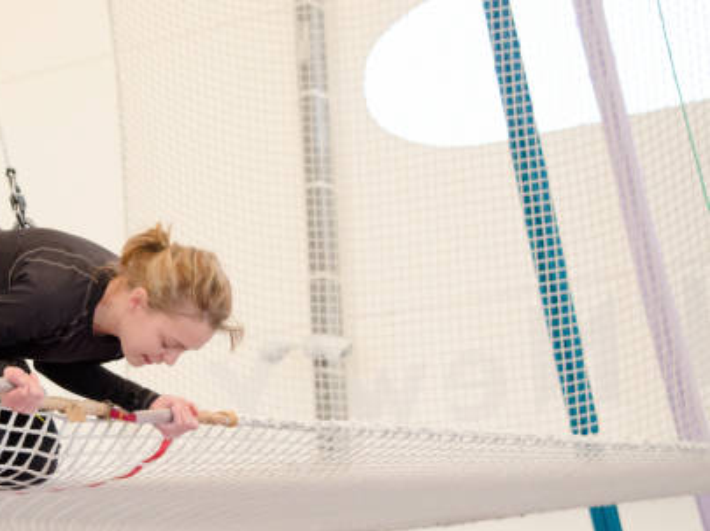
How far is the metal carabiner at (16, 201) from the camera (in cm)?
544.5
